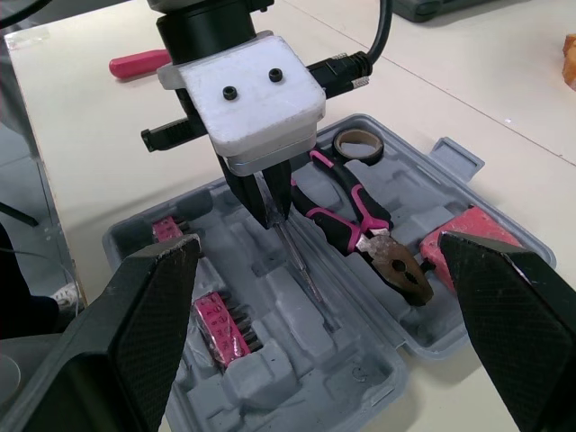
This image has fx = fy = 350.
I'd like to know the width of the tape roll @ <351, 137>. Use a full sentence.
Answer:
To fit around the tape roll @ <351, 137>, the fingers should spread 43 mm.
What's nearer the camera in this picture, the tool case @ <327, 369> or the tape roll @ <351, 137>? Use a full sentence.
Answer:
Weighing the tool case @ <327, 369> against the tape roll @ <351, 137> for camera distance, the nearer is the tool case.
